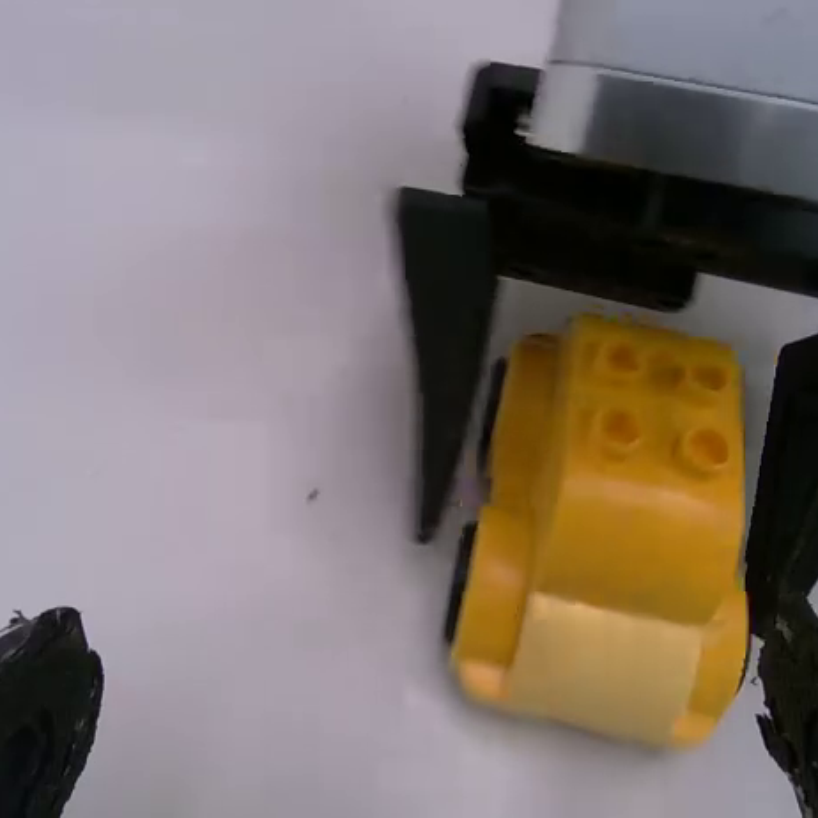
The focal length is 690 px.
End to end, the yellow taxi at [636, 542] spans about 0.081 m.
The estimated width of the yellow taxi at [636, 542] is 0.051 m.
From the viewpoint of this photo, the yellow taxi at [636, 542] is 0.120 m away.
